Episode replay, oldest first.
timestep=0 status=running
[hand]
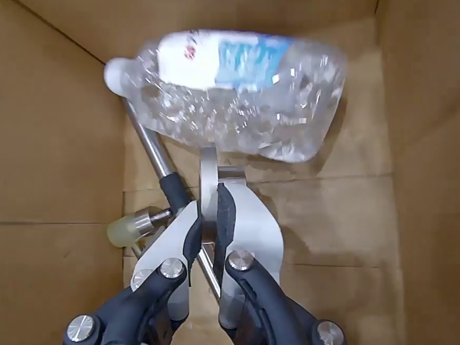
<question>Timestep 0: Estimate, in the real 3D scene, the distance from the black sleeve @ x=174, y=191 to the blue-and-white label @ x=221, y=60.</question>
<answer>100 millimeters</answer>
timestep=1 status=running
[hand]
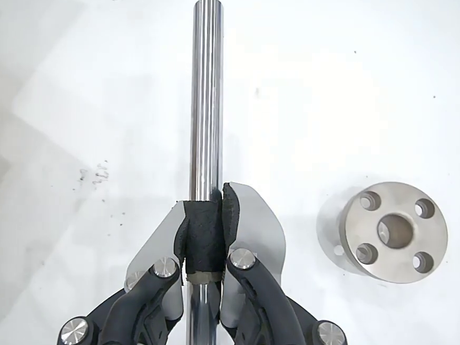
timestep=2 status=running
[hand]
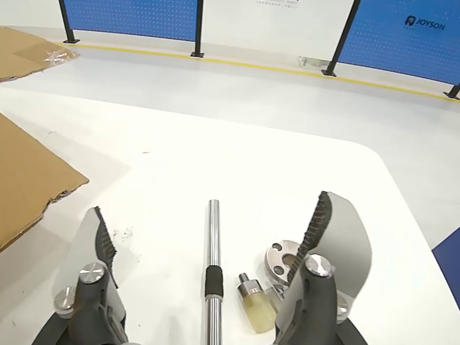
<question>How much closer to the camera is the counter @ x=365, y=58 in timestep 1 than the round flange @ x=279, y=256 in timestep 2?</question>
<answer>103 millimeters</answer>
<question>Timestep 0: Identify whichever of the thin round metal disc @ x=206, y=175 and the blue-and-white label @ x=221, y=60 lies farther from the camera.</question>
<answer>the blue-and-white label</answer>
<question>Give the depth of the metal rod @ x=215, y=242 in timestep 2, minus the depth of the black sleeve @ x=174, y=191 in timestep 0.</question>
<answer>108 millimeters</answer>
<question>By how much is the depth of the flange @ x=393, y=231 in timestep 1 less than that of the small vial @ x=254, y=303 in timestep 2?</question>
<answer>108 millimeters</answer>
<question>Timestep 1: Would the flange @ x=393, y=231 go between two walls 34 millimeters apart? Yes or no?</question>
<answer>no</answer>
